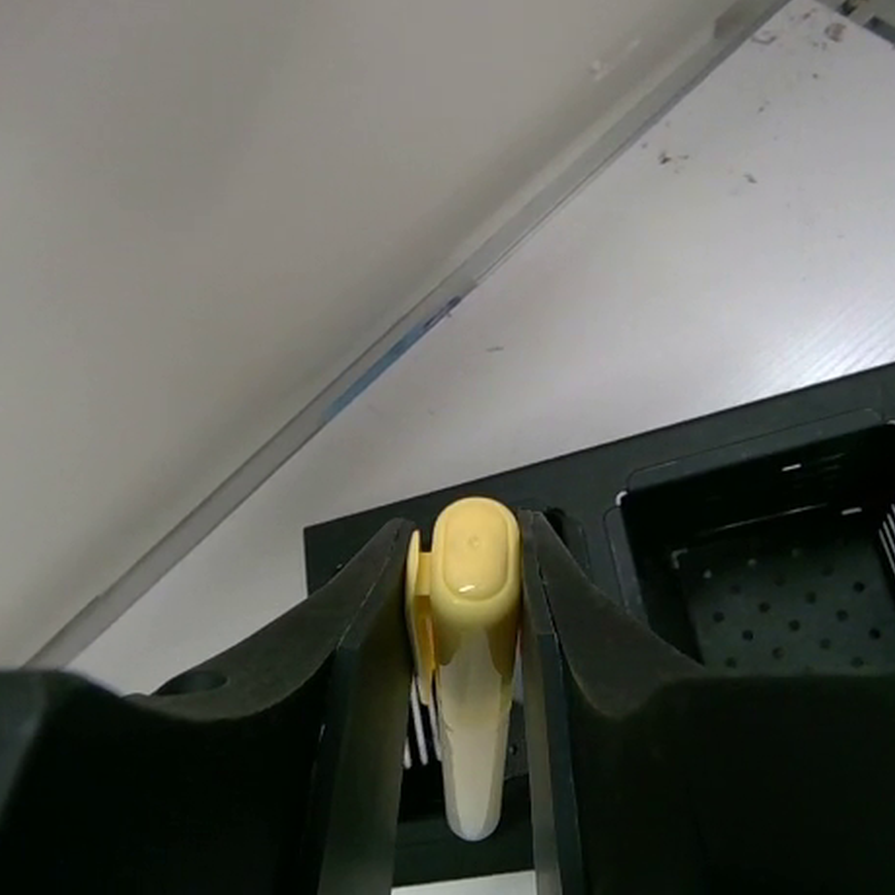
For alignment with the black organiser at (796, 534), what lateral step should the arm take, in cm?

12.2 centimetres to the right, more or less.

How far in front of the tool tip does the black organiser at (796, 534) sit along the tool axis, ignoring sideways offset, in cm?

I'd say 7.9 centimetres.

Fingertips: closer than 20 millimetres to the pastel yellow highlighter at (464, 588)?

No.

